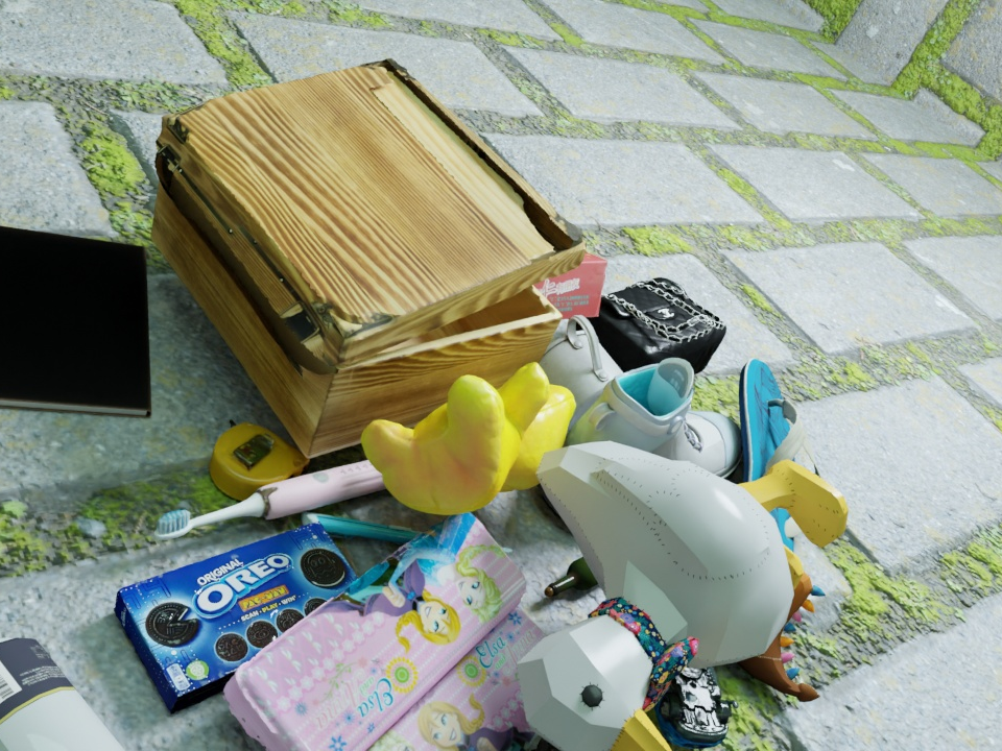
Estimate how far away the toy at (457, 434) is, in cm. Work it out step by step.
Edge pixels: (386, 488), (573, 394)
Actual size ≈ 15.7 cm
Size in pixels = √((573 − 386)² + (488 − 394)²) = 209 px
Focal length ≈ 960 px
Depth = focal length × actual size ÷ size in pixels = 960 × 15.7 ÷ 209 = 72.1 cm
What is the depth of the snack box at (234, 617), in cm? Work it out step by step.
Edge pixels: (137, 654), (342, 552)
Actual size ≈ 15.0 cm
Size in pixels = √((342 − 137)² + (654 − 552)²) = 229 px
Depth = focal length × actual size ÷ size in pixels = 960 × 15.0 ÷ 229 = 62.9 cm
